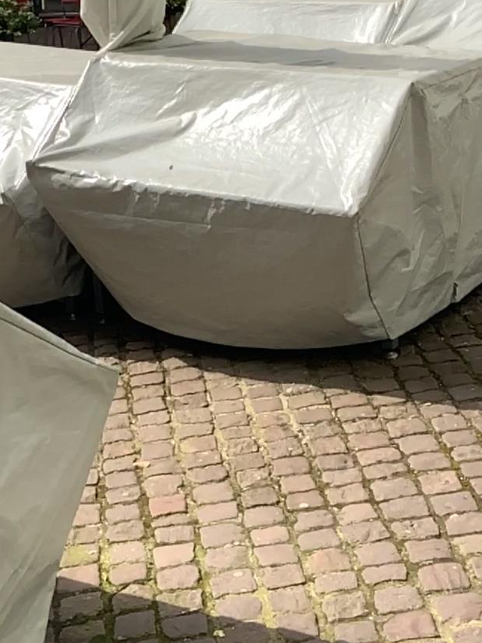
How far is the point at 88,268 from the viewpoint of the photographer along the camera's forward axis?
422cm

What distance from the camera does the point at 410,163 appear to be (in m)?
3.85

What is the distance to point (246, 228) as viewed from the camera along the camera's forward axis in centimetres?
369

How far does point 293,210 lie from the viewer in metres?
3.59

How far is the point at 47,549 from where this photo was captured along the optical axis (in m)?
2.44

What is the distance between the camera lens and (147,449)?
349 cm

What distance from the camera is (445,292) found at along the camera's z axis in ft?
13.6

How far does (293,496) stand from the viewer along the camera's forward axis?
3.14 meters

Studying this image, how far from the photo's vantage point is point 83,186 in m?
3.99

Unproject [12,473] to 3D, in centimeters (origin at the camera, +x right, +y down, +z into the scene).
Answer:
(-41, 27, 225)
